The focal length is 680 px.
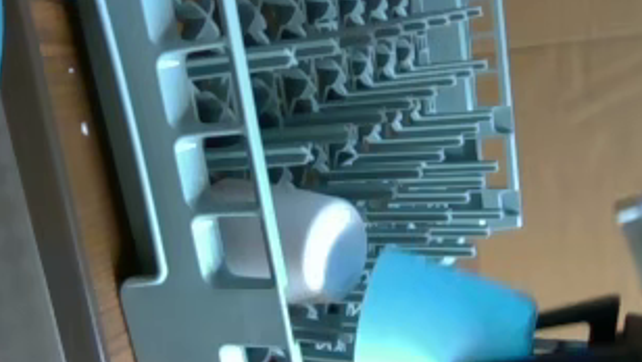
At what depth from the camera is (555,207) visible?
0.897 meters

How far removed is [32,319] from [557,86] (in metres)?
0.718

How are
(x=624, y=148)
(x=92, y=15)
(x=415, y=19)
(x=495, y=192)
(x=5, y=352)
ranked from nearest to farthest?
1. (x=5, y=352)
2. (x=92, y=15)
3. (x=415, y=19)
4. (x=495, y=192)
5. (x=624, y=148)

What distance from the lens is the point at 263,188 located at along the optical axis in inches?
12.36

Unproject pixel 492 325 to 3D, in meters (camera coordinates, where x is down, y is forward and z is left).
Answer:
(0.073, 0.334, -0.086)

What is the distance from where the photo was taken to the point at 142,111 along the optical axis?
1.071 ft

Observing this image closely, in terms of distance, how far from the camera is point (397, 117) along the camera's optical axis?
2.137 feet

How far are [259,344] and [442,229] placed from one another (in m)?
0.375

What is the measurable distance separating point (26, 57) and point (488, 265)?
77.1 cm

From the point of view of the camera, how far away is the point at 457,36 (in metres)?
0.707

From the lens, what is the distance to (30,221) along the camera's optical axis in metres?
0.319

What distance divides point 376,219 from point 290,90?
162 millimetres

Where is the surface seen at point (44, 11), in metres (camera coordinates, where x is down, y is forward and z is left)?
(-0.081, 0.331, 0.132)

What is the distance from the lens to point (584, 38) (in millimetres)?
829

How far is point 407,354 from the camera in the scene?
13.24 inches

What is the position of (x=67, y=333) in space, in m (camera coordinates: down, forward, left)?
(0.075, 0.332, 0.123)

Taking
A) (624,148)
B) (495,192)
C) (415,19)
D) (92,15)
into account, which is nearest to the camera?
(92,15)

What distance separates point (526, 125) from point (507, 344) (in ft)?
1.981

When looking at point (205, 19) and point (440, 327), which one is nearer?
point (205, 19)

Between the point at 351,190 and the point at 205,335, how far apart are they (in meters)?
0.226

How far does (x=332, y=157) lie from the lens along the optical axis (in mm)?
553

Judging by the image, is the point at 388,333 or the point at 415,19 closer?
the point at 388,333

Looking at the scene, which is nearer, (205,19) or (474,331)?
(205,19)
